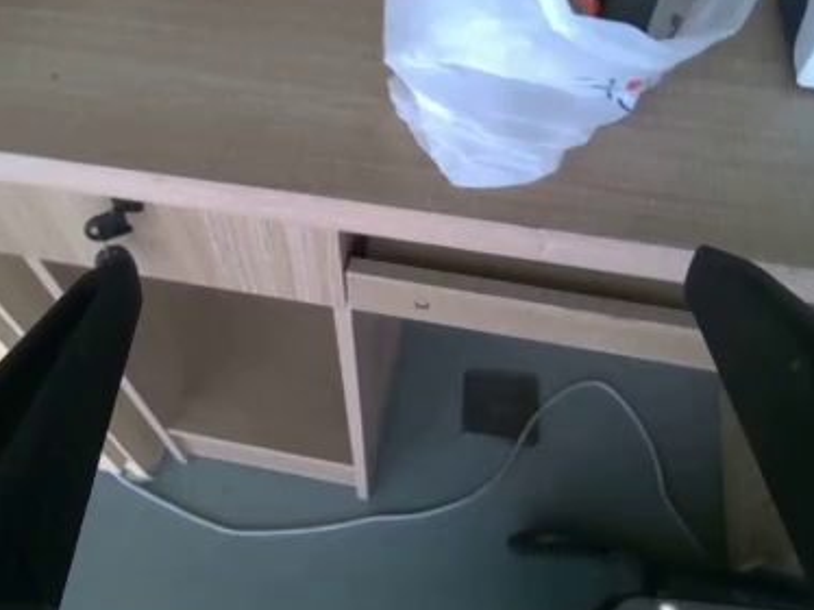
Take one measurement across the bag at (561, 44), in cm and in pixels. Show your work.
Physical size: about 16.6 cm
Endpoints: (386, 44), (710, 44)
Size in the image = 710 - 386 = 324 px
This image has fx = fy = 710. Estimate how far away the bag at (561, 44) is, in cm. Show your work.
Distance from the camera = focal length * physical size / size in the image = 710 * 16.6 / 324 = 36.4 cm
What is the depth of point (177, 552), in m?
1.008
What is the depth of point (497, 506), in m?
1.008
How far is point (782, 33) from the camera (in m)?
0.469
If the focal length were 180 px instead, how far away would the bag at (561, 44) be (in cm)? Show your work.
Distance from the camera = focal length * physical size / size in the image = 180 * 16.6 / 324 = 9.2 cm
